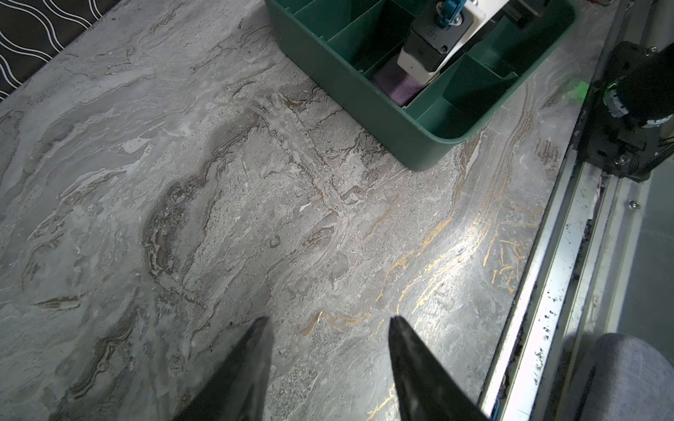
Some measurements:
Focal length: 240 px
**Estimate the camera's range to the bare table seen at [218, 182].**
0.298 m

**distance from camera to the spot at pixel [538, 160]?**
0.292 m

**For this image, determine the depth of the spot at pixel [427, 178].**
0.290 m

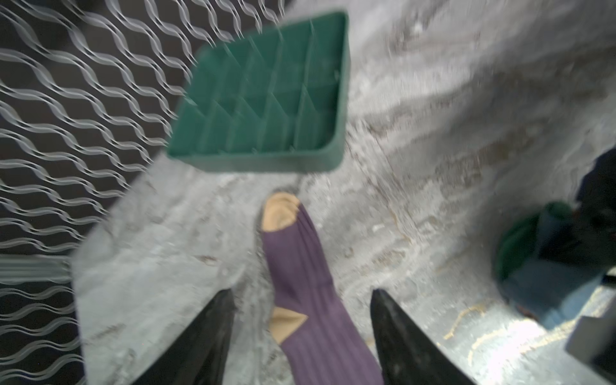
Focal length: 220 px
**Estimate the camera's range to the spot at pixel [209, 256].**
0.369 m

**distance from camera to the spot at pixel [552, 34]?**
0.288 m

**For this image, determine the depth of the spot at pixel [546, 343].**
0.204 m

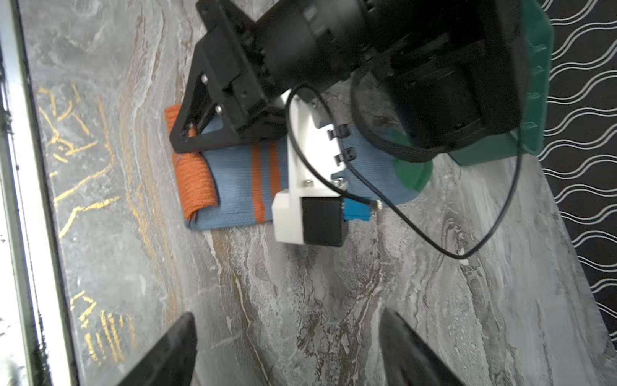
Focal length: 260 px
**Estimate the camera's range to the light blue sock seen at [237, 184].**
0.219 m

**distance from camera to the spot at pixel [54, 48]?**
0.176 m

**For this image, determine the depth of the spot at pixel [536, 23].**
0.447 m

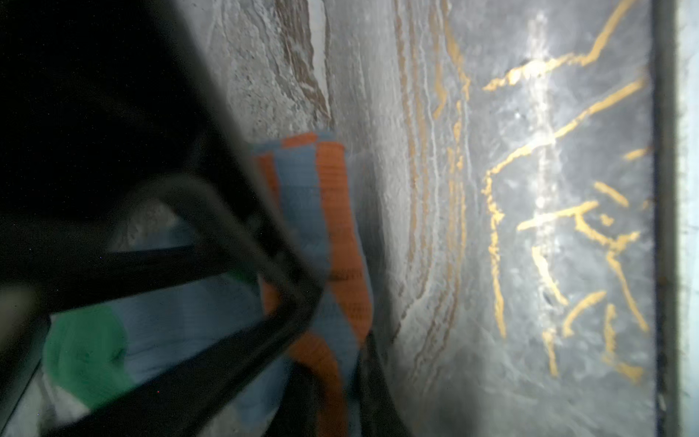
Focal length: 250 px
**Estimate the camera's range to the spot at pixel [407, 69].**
0.083 m

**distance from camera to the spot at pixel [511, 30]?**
0.072 m

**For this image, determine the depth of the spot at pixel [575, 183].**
0.074 m

